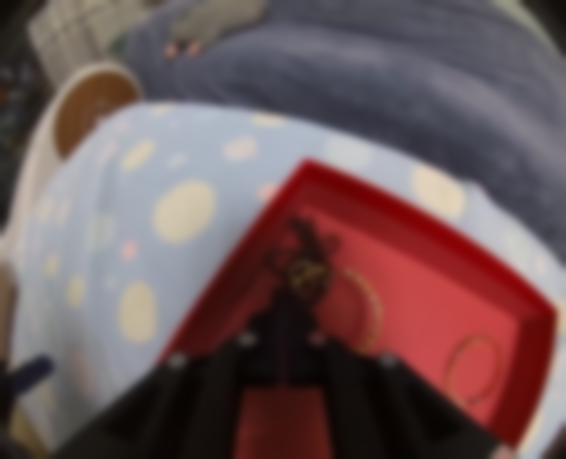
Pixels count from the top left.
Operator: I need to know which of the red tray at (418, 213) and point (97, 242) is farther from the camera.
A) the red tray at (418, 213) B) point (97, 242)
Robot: B
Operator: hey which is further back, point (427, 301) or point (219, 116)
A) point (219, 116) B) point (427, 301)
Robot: A
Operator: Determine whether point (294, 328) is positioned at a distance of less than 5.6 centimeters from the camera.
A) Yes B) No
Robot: B
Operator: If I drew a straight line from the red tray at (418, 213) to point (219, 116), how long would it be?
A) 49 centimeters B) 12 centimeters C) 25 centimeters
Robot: C
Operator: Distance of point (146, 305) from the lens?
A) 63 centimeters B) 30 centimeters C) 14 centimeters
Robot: C
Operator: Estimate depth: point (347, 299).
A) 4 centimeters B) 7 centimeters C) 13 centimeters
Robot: C
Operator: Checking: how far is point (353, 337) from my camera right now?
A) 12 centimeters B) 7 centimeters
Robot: A
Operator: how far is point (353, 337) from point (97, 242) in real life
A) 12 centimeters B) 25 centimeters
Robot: B
